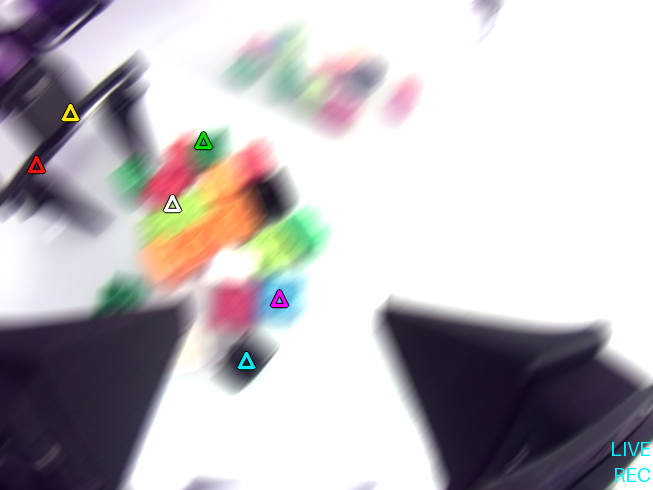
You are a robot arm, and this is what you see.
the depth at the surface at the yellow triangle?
It's roughly 0.140 metres from the lens.

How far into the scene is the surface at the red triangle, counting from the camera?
Its depth is about 0.147 metres.

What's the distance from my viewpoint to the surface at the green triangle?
About 0.268 metres.

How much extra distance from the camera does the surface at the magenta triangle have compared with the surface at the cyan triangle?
Roughly 0.031 metres farther from the camera.

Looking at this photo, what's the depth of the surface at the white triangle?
The camera is 0.243 metres from the surface at the white triangle.

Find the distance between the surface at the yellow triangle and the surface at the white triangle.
approx 0.122 metres

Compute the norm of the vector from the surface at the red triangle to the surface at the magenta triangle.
roughly 0.216 metres

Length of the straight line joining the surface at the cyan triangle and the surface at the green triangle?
Roughly 0.204 metres.

